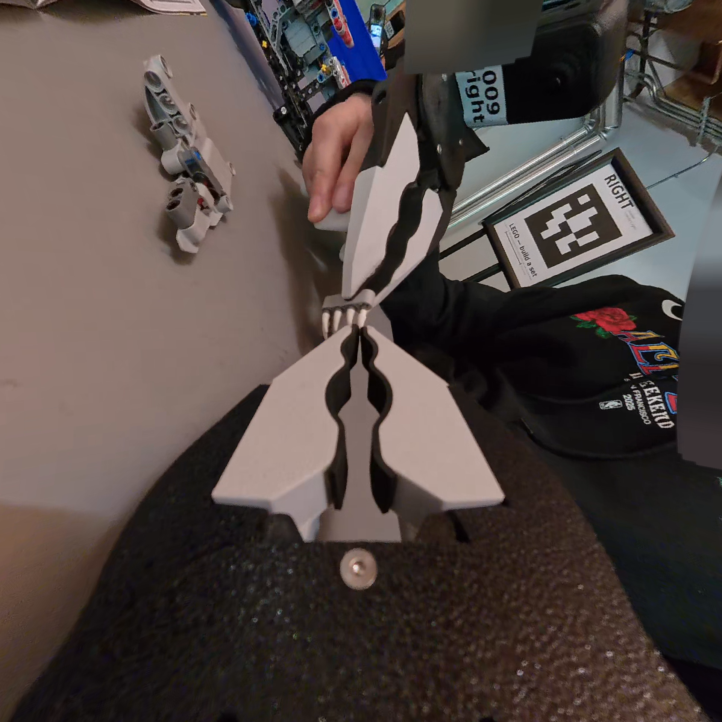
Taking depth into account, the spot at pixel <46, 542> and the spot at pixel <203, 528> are 4.5 centimetres apart.
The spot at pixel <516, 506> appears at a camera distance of 6.4 centimetres.
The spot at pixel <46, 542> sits 7.1 centimetres from the camera.
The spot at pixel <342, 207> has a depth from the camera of 17.2 centimetres.
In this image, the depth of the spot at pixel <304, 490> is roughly 6.7 centimetres.
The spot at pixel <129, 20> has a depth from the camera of 16.3 centimetres.
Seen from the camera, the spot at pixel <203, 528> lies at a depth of 5.9 centimetres.
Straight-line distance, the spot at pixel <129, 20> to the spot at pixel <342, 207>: 15.0 centimetres.
